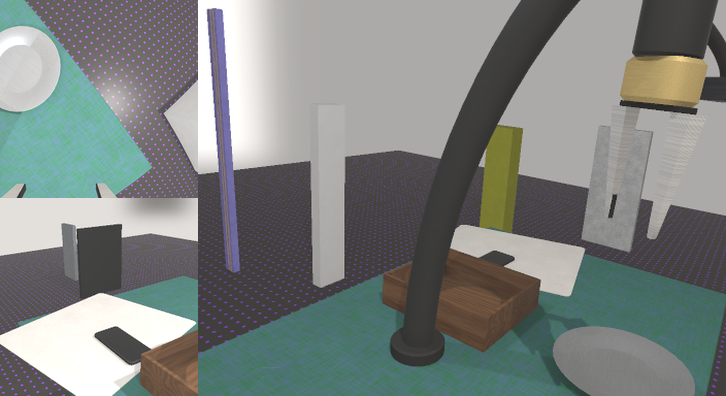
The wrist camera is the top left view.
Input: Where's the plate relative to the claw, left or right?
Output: left
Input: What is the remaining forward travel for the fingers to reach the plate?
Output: 11.4 inches
